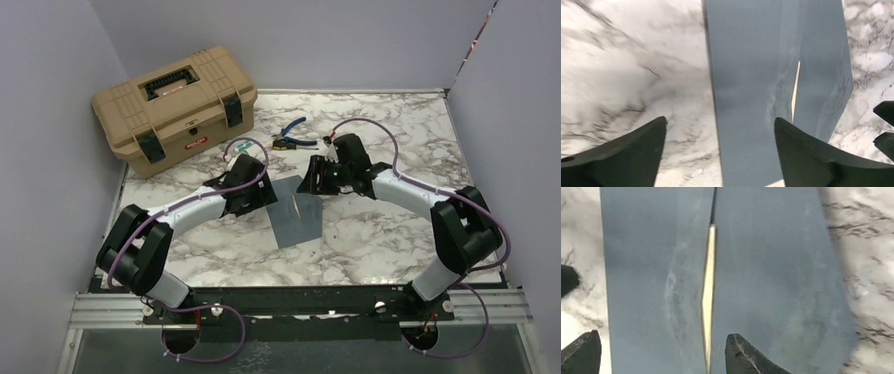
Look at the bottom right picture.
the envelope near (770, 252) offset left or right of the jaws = 0.054 m to the right
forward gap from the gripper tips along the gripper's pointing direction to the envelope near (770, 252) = 0.059 m
